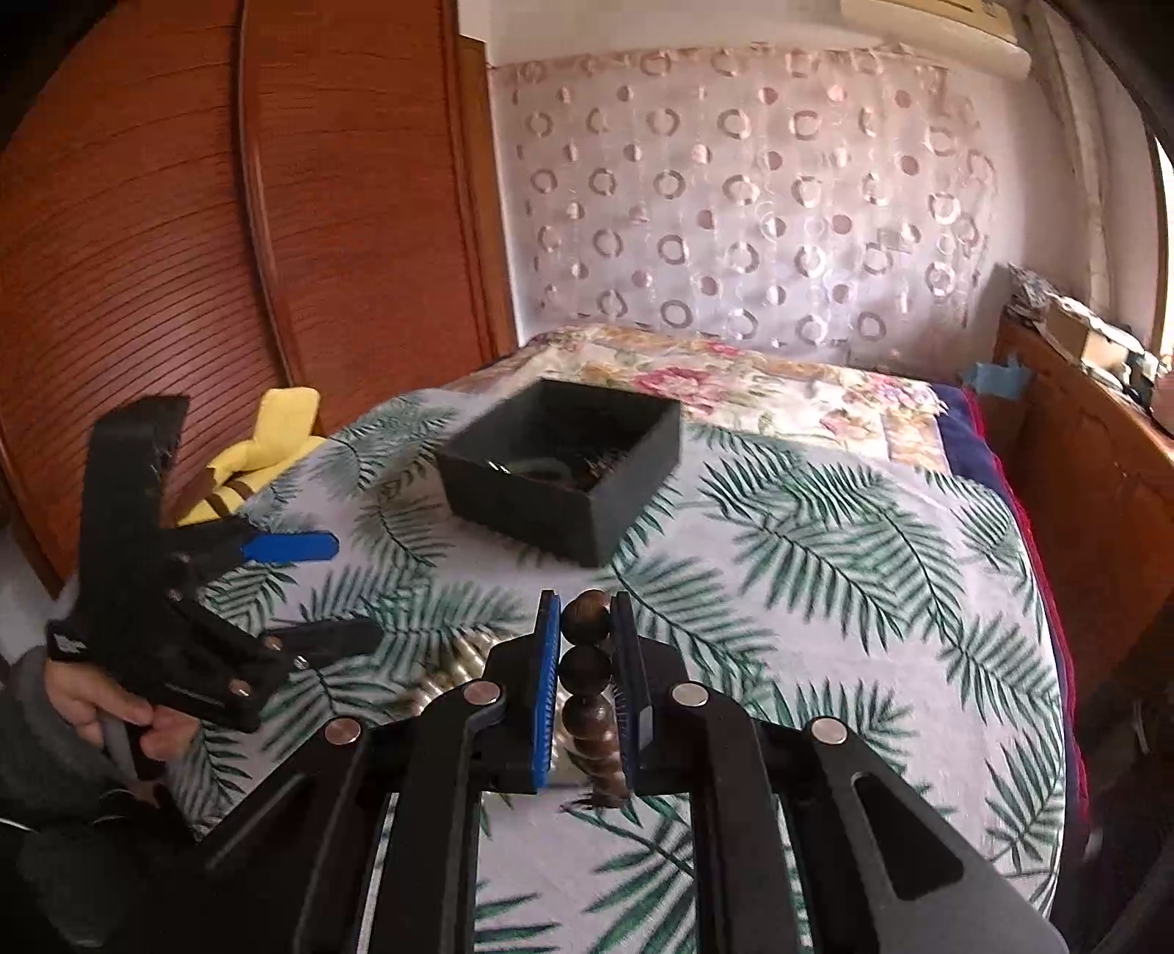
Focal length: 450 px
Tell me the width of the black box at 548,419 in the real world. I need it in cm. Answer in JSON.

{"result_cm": 14}

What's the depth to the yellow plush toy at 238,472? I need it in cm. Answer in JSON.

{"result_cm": 59}

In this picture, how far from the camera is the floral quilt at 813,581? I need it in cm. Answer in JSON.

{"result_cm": 24}

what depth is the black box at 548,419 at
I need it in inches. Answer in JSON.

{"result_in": 15}

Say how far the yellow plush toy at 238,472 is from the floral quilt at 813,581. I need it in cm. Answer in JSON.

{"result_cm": 79}

